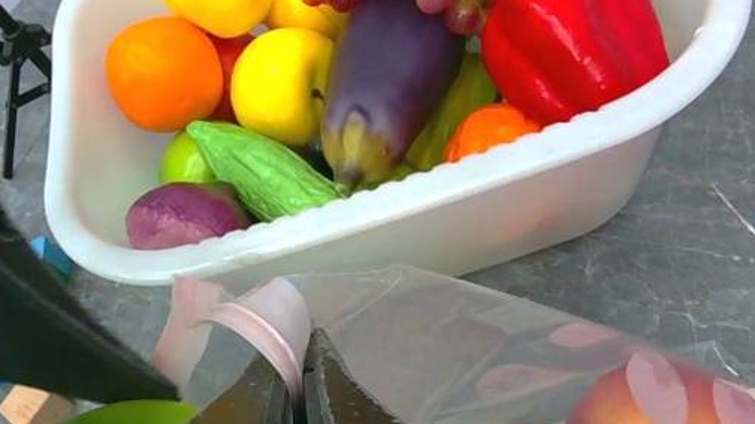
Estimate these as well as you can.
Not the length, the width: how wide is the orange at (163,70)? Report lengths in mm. About 70 millimeters.
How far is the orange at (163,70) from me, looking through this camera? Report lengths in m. That's 0.397 meters.
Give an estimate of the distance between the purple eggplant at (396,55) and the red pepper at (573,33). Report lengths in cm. Estimated: 9.3 centimeters.
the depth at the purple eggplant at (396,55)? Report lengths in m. 0.345 meters from the camera.
